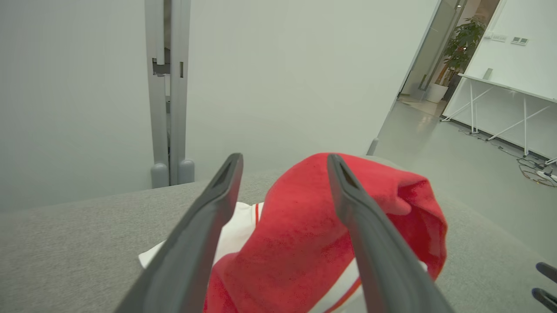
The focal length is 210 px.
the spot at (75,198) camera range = 18.6 inches.
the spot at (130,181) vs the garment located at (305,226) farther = The spot at (130,181).
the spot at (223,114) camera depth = 23.0 inches.
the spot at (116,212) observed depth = 10.1 inches.
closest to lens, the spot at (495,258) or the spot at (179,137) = The spot at (495,258).
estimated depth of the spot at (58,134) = 15.8 inches.
